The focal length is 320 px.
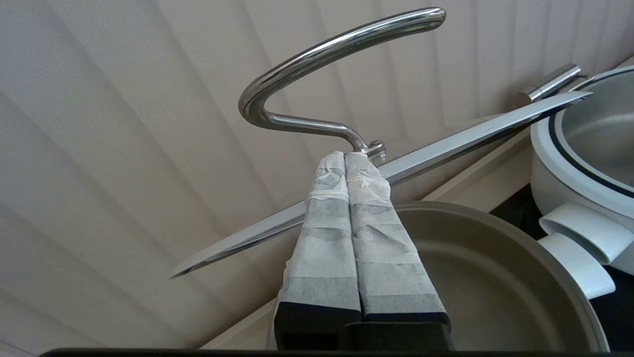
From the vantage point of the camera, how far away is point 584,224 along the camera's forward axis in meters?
0.315

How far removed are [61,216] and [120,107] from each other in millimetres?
125

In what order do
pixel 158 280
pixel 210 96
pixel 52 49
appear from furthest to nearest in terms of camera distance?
pixel 158 280, pixel 210 96, pixel 52 49

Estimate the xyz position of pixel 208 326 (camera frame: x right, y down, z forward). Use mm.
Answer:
(-164, 214, 476)

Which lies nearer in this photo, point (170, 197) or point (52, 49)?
point (52, 49)

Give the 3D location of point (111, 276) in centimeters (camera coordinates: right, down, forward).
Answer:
(-23.8, 10.7, 36.4)

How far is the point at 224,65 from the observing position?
310 millimetres

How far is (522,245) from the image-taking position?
12.30 inches

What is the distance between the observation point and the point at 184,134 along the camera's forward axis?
0.324 meters

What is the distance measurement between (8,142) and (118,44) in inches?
4.80

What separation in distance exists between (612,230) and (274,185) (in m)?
0.355

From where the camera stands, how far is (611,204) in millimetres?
299

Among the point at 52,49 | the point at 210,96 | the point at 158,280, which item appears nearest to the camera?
the point at 52,49

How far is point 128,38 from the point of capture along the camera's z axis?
26.6 cm

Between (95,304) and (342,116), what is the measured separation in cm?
36.9

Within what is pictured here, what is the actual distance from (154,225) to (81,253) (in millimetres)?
75

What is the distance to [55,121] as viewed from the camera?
27.0 centimetres

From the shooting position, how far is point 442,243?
1.303ft

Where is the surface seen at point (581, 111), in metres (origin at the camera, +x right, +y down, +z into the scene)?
(0.351, -0.096, 0.423)

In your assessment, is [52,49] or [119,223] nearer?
[52,49]

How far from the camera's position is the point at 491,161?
50.7 cm

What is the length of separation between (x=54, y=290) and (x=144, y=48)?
0.905ft

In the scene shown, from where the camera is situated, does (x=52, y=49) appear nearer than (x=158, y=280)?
Yes
